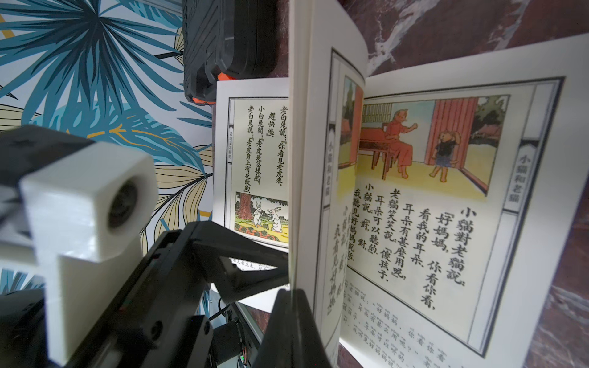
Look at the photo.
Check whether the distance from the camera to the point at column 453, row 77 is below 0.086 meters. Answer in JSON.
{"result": false}
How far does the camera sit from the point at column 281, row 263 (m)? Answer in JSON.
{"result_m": 0.139}
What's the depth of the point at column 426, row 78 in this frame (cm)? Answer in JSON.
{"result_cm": 15.1}
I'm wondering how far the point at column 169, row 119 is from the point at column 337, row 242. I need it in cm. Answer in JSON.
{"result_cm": 66.1}
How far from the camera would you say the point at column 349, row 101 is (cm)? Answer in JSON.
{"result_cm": 11.5}
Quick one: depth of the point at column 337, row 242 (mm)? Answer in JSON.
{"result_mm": 138}
